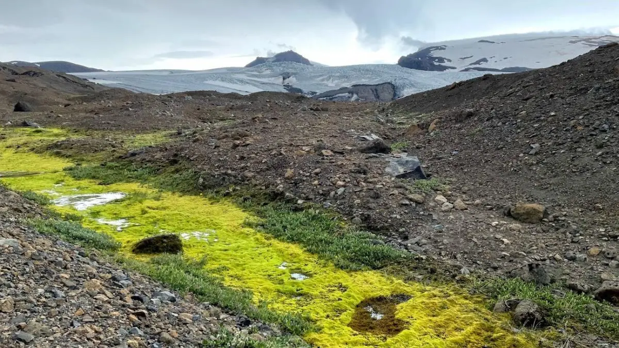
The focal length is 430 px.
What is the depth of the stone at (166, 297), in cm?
502.0
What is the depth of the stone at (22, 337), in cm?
331.8
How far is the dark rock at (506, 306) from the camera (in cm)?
560.2
